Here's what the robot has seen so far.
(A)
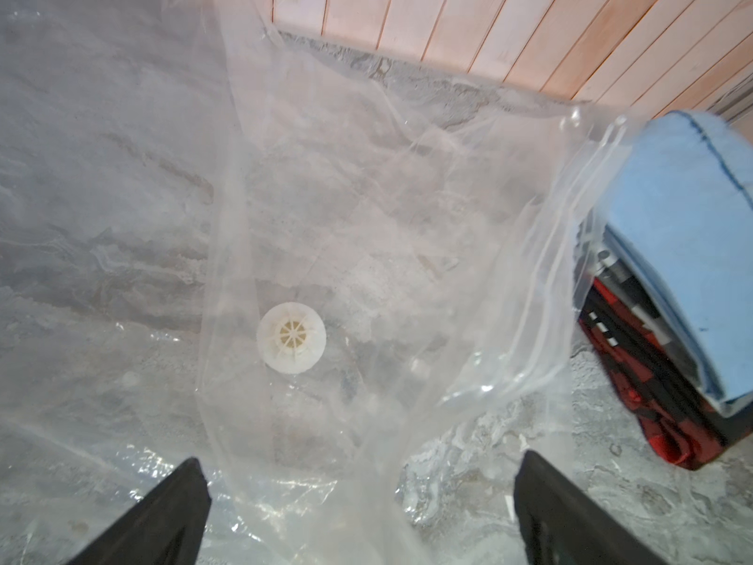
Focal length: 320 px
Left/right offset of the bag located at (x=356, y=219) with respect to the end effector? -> About 5 mm left, I think.
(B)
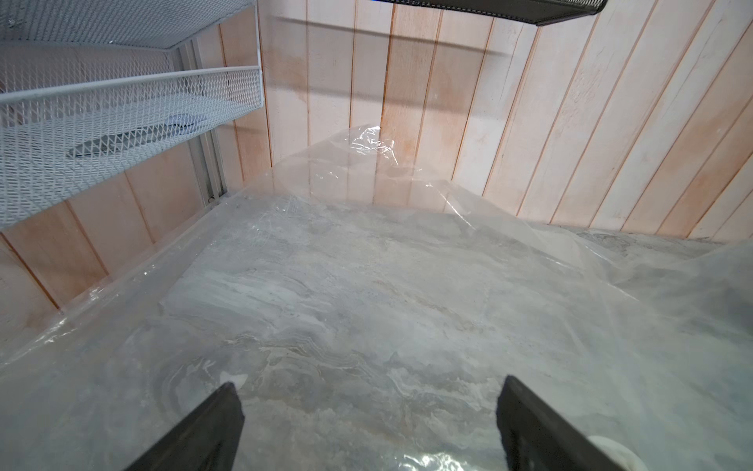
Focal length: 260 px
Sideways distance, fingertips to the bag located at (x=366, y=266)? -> 4 mm left to line up with the bag located at (x=366, y=266).
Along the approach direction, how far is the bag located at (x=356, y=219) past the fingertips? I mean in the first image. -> Approximately 244 mm.
